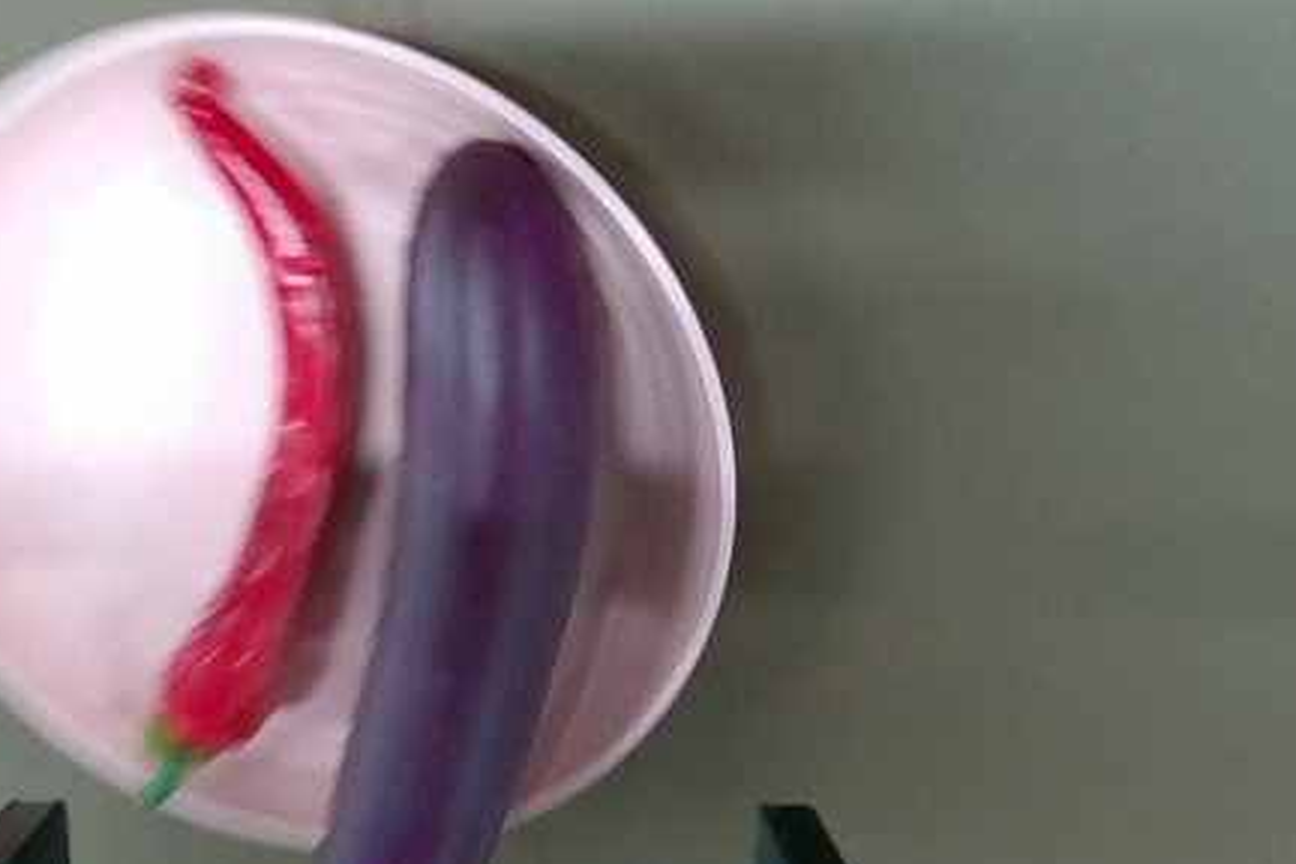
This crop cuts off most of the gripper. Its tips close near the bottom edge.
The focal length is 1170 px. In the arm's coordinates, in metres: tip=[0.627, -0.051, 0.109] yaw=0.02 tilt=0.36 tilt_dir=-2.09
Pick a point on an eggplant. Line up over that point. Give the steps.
Eggplant: pixel (454, 592)
Going straight down, the gripper lands at: (498, 588)
Error right in the picture: about -0.008 m
Error up in the picture: about -0.002 m
Picture right, in the arm's axes = (cos(yaw), sin(yaw)) = (cos(0.02), sin(0.02)) = (1.000, 0.020)
Picture up, in the arm's axes = (-sin(yaw), cos(yaw)) = (-0.020, 1.000)
Move = error right * picture right + error up * picture up = -0.008 * (1.000, 0.020) + (-0.002) * (-0.020, 1.000) = (-0.008, -0.002) m
Target = tip + move = (0.627, -0.051) + (-0.008, -0.002) = (0.619, -0.053) m
Length of the move = sqrt((-0.008)^2 + (-0.002)^2) = 0.008 m
Lined up already (within 0.02 m)? 0.008 < 0.02, so yes
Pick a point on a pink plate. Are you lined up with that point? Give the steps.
Pink plate: pixel (1, 382)
Going straight down, the gripper lands at: (498, 588)
Error right in the picture: about -0.129 m
Error up in the picture: about 0.017 m
Picture right, in the arm's axes = (cos(yaw), sin(yaw)) = (cos(0.02), sin(0.02)) = (1.000, 0.020)
Picture up, in the arm's axes = (-sin(yaw), cos(yaw)) = (-0.020, 1.000)
Move = error right * picture right + error up * picture up = -0.129 * (1.000, 0.020) + 0.017 * (-0.020, 1.000) = (-0.129, 0.014) m
Target = tip + move = (0.627, -0.051) + (-0.129, 0.014) = (0.498, -0.037) m
Length of the move = sqrt((-0.129)^2 + 0.014^2) = 0.130 m
Lined up (within 0.02 m)? 0.130 >= 0.02, so no
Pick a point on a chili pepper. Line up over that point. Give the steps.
Chili pepper: pixel (280, 472)
Going straight down, the gripper lands at: (498, 588)
Error right in the picture: about -0.060 m
Error up in the picture: about -0.002 m
Picture right, in the arm's axes = (cos(yaw), sin(yaw)) = (cos(0.02), sin(0.02)) = (1.000, 0.020)
Picture up, in the arm's axes = (-sin(yaw), cos(yaw)) = (-0.020, 1.000)
Move = error right * picture right + error up * picture up = -0.060 * (1.000, 0.020) + (-0.002) * (-0.020, 1.000) = (-0.060, -0.003) m
Target = tip + move = (0.627, -0.051) + (-0.060, -0.003) = (0.567, -0.054) m
Length of the move = sqrt((-0.060)^2 + (-0.003)^2) = 0.060 m
Lined up already (within 0.02 m)? 0.060 >= 0.02, so no
